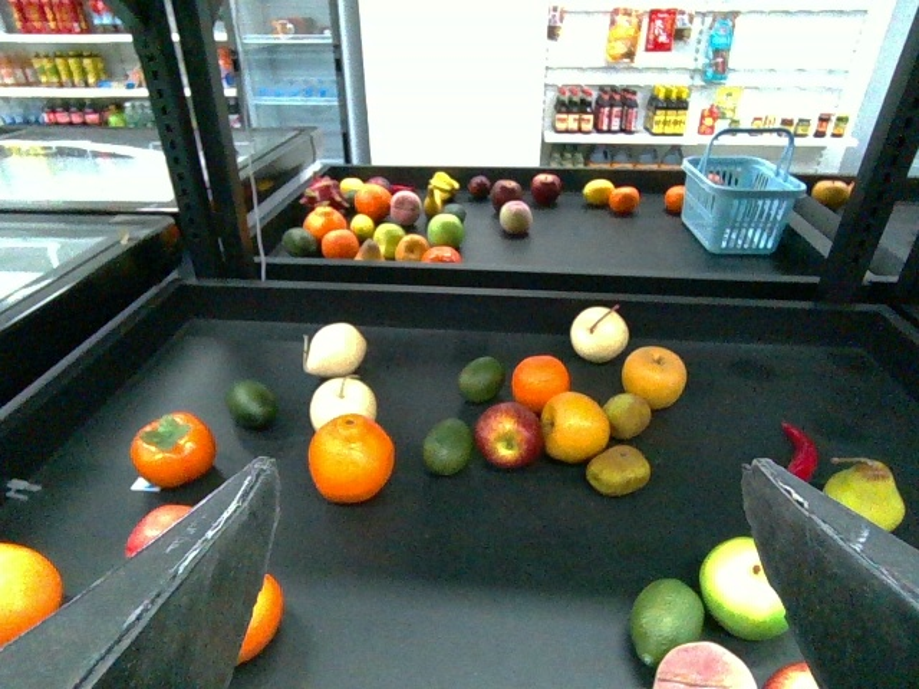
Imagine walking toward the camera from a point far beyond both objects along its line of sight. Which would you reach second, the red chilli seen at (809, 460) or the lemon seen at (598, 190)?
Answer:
the red chilli
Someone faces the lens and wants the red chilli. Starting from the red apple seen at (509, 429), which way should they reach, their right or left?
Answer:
left
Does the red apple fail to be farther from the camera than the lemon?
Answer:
yes
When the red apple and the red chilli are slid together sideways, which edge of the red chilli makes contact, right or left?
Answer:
left
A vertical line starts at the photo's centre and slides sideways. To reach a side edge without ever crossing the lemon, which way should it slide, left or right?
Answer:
left
